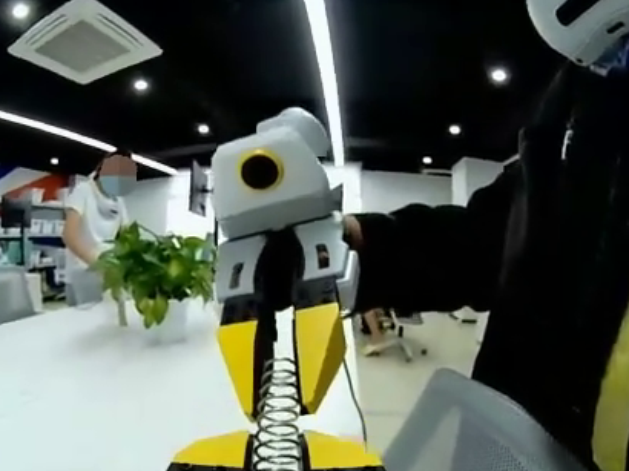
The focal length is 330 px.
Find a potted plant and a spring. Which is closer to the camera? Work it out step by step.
Potted plant: at (152, 269), depth ≈ 78.8 cm
Spring: at (275, 407), depth ≈ 12.0 cm
Depths: 12.0 < 78.8
Closer: spring
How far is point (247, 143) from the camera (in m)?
0.182
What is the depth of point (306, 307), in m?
0.149
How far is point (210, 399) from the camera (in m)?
0.559
